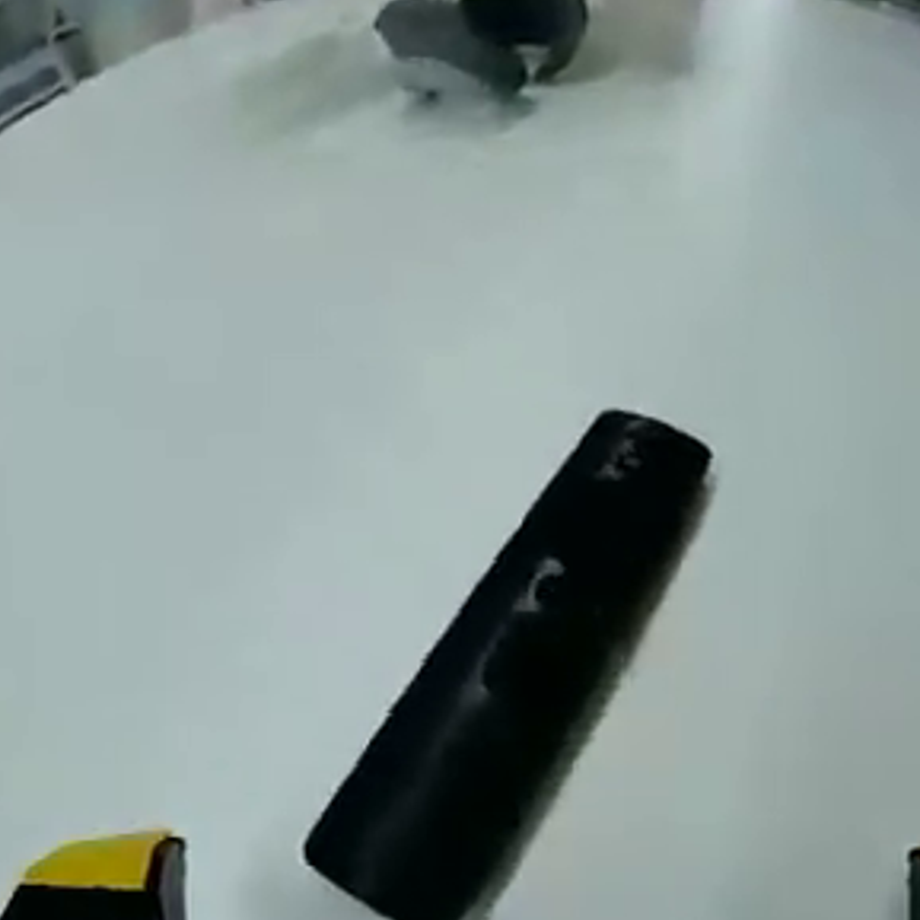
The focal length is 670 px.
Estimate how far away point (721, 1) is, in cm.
74.6
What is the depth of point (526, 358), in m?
0.236
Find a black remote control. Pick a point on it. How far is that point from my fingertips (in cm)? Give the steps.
Where the fingertips would meet: pixel (544, 777), depth ≈ 12.4 cm
Black remote control: pixel (440, 794), depth ≈ 13.3 cm
Ahead = object depth - fingertip depth = 13.3 - 12.4 = 0.9 cm
Right of the fingertips ≈ -2.2 cm
Down from the fingertips ≈ 0.8 cm
Straight-line distance = √(ahead² + right² + down²) = √(0.9² + (-2.2)² + 0.8²) = 2.5 cm
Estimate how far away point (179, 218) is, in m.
0.310
